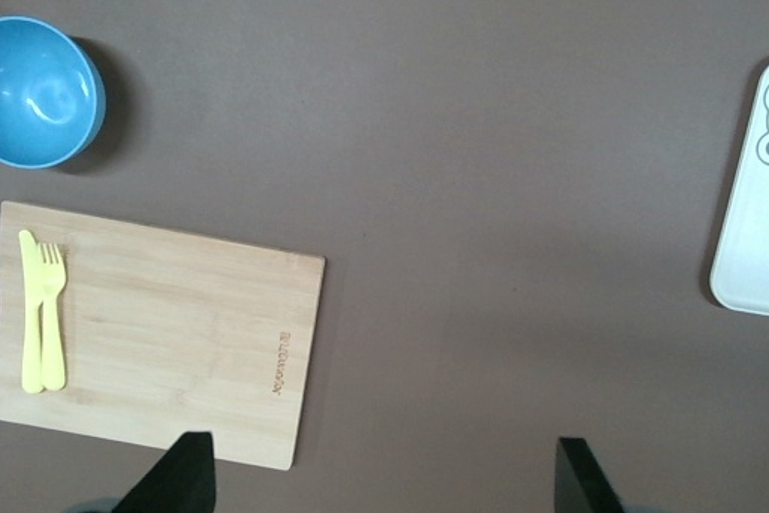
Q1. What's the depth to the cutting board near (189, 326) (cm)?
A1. It's roughly 60.0 centimeters from the lens.

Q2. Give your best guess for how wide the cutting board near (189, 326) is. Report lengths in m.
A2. roughly 0.323 meters

